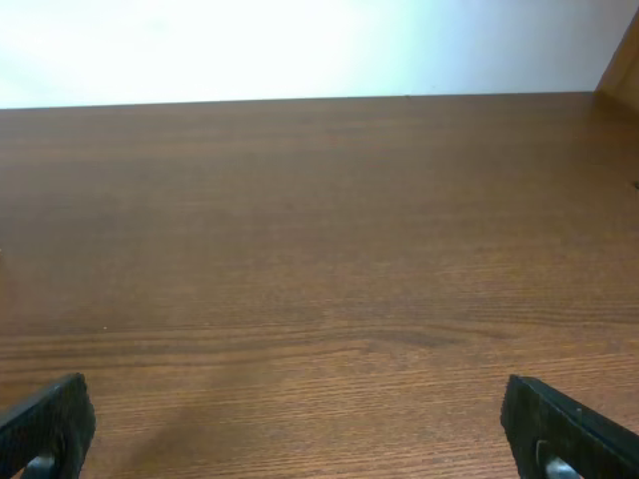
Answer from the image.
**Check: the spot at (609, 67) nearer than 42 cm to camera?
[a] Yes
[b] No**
[b] No

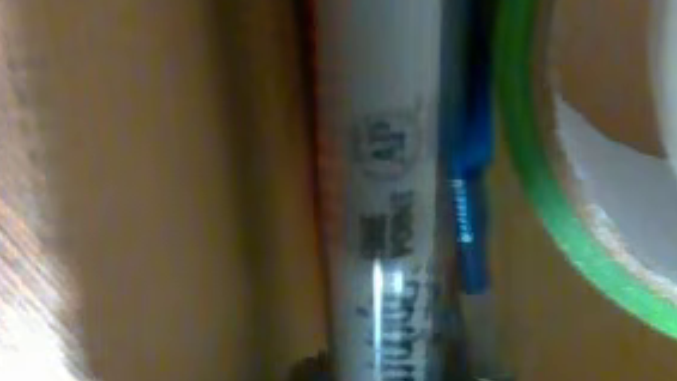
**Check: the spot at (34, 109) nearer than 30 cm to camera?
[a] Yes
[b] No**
[a] Yes

